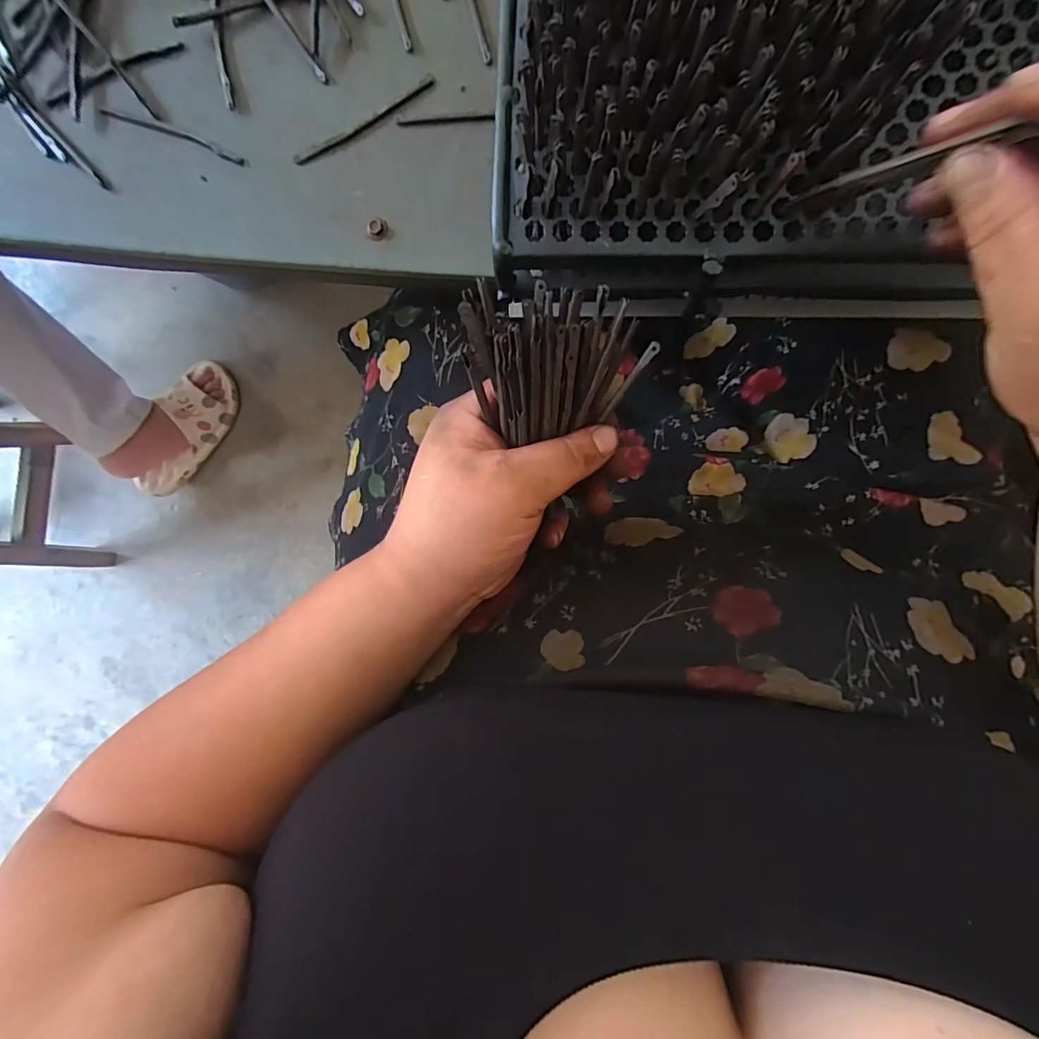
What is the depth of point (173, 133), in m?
0.31
